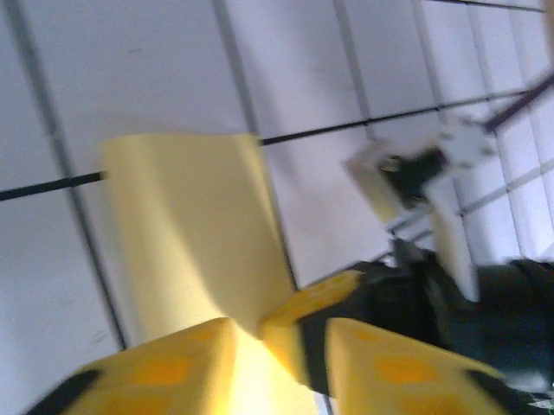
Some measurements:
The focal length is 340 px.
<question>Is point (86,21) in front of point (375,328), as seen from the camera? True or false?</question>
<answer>False</answer>
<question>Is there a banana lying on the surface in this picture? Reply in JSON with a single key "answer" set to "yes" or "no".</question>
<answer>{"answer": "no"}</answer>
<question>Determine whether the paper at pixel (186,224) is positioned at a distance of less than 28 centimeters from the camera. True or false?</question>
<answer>True</answer>
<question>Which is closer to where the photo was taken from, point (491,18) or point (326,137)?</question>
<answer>point (326,137)</answer>
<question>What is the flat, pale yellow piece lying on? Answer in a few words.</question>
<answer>A whitish surface with dark lines</answer>
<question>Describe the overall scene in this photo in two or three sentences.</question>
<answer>A blurry wrist-camera view looks down on a pale surface crossed by dark grid lines. A flat yellow piece that looks like paper lies on it, with yellow gripper fingers at the bottom edge. Black and pale mechanical parts, perhaps another robot arm, reach in from the right.</answer>
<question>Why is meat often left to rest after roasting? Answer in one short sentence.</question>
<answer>Resting helps the meat keep its juices when it is cut.</answer>
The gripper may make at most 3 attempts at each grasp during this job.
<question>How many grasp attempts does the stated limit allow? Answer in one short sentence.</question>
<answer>The limit allows 3 attempts at each grasp.</answer>
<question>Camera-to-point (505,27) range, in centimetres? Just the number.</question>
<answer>40</answer>
